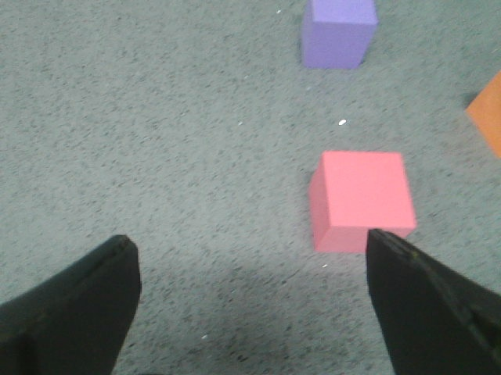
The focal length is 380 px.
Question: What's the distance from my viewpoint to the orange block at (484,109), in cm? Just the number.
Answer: 38.0

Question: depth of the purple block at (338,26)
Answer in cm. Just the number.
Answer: 37.5

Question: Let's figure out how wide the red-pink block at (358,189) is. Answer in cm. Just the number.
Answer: 8.0

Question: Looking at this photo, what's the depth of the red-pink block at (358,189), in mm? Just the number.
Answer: 280

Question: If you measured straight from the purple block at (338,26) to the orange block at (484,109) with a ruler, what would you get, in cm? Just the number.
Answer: 16.5

